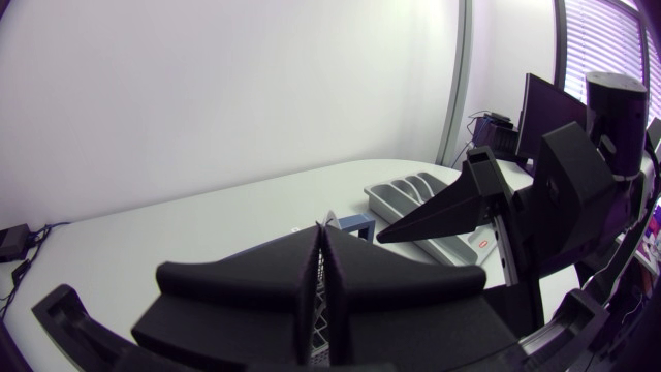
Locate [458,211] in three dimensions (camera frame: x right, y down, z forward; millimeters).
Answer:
(88, 27, 129)

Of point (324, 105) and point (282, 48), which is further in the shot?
point (324, 105)

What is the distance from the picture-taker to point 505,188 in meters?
0.116

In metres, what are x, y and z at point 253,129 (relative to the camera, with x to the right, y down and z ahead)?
(-0.202, -0.117, 0.678)

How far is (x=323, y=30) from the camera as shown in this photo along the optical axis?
66.7cm

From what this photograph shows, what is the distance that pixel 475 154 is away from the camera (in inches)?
6.01

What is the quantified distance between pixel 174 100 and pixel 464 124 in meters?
1.619

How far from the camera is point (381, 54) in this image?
834mm

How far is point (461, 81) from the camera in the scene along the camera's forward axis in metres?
0.809

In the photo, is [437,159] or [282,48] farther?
[437,159]

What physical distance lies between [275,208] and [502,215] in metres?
0.558

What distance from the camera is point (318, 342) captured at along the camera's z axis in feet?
0.639

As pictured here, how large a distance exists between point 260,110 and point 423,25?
0.882 metres

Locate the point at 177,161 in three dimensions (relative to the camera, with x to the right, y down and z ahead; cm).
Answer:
(-40.8, -1.9, 57.6)

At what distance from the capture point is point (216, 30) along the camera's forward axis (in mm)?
497

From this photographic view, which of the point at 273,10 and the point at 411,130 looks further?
the point at 411,130

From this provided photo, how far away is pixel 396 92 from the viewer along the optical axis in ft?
3.143

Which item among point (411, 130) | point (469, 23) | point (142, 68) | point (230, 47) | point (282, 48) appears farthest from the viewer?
point (411, 130)

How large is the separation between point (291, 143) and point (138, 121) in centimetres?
48.8

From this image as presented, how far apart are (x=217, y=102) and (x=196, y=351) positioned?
25.77 inches

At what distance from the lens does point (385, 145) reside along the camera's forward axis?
3.447 feet

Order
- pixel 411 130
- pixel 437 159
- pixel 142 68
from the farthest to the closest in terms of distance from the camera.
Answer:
pixel 411 130
pixel 437 159
pixel 142 68

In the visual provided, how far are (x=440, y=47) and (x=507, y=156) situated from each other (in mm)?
773
